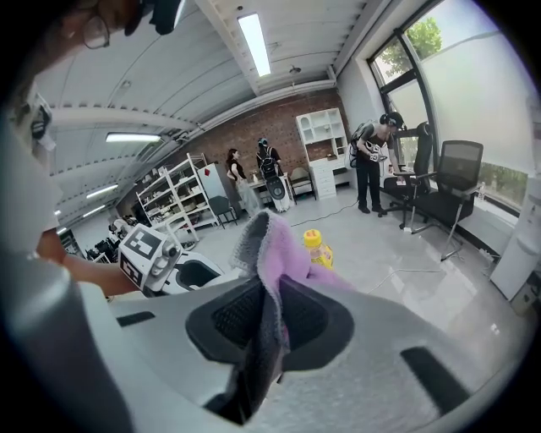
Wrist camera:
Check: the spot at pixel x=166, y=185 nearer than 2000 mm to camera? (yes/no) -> No.
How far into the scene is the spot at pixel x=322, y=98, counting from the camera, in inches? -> 94.1
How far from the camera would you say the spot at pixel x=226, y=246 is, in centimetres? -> 224.3
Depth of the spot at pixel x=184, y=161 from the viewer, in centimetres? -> 275.5
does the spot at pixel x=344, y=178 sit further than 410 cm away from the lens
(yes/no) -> No.
